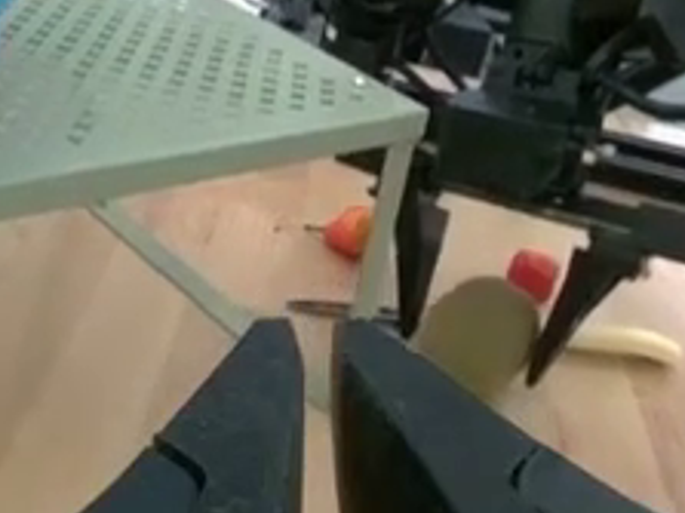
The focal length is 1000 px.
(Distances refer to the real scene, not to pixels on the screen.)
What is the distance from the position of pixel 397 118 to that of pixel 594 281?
0.15 m

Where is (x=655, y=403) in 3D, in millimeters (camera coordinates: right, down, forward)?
(156, 73, 534)

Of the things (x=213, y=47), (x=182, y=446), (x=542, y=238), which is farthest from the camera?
(x=542, y=238)

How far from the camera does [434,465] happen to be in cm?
7.5

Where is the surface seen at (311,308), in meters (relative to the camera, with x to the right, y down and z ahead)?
(-0.018, 0.027, 0.526)

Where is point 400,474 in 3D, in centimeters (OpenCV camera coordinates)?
(0.4, 1.7, 8.0)

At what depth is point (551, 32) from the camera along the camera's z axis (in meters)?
0.46

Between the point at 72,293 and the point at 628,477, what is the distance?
272 millimetres

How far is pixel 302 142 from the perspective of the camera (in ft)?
1.13

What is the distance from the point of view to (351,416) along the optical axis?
9.4 centimetres

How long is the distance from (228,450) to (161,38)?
1.099 ft

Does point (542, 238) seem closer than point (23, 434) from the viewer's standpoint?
No

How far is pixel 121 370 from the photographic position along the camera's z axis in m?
0.45

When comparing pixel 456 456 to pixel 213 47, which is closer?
pixel 456 456

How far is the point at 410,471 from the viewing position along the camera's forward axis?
0.08 meters

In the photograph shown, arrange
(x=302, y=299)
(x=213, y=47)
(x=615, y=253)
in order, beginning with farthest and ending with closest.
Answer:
1. (x=302, y=299)
2. (x=615, y=253)
3. (x=213, y=47)

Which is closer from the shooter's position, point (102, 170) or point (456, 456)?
point (456, 456)

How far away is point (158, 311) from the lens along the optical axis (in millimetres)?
489

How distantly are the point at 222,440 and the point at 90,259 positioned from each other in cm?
45.4

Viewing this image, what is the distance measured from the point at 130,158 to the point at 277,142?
0.06 m

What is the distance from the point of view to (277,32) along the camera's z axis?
1.390 feet

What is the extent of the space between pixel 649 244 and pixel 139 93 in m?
0.24

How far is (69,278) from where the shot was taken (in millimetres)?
495
